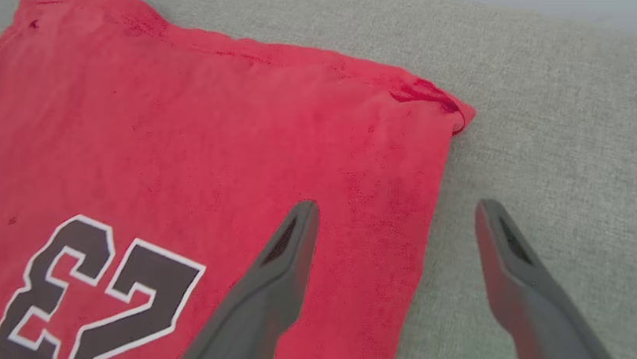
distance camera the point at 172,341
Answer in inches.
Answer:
7.6 in.
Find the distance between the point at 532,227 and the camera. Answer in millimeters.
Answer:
177 mm.
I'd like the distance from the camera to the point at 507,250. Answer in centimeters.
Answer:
8.5 cm.
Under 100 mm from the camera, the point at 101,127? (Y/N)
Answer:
N.
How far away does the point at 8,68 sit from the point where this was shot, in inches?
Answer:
11.2 in.
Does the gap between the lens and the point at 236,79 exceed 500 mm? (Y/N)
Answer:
N.
